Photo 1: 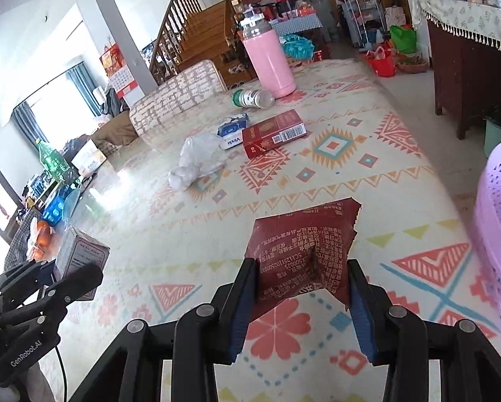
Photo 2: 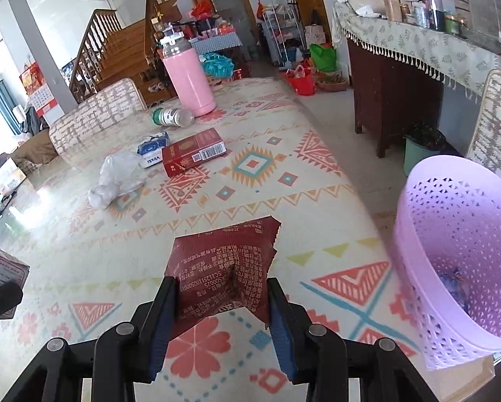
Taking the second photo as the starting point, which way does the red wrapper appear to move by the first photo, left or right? right
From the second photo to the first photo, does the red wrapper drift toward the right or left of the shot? right
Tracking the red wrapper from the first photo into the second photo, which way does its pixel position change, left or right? left
